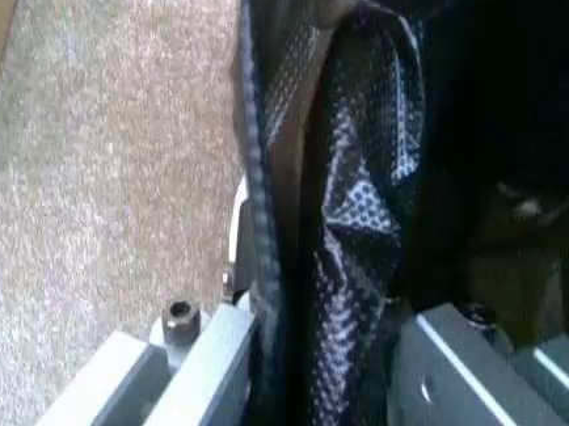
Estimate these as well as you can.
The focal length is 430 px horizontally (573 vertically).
Does the gap between the lens and the spot at x=192, y=169 exceed 20 cm?
Options: No | Yes
Answer:
Yes
Camera distance of the spot at x=133, y=220?
Options: 49.9 cm | 33.6 cm
Answer:
33.6 cm
Length of the straight line joining the spot at x=192, y=169 and the spot at x=11, y=209?
Options: 26.1 cm | 13.9 cm
Answer:
13.9 cm
depth from camera for the spot at x=135, y=135
Options: 17.6 cm | 67.7 cm | 34.5 cm | 9.0 cm
Answer:
34.5 cm
Now find how far the spot at x=185, y=30 is from the spot at x=146, y=118.
Options: 11.7 cm | 7.3 cm | 4.6 cm | 2.8 cm
Answer:
7.3 cm
Going by depth from the camera, is the spot at x=146, y=118 the nearer one relative to the spot at x=11, y=209?
Options: No | Yes
Answer:
No
How far is the spot at x=185, y=30 from where the picture was taken?
Options: 81.4 cm | 37.3 cm | 177.6 cm | 387.6 cm
Answer:
37.3 cm
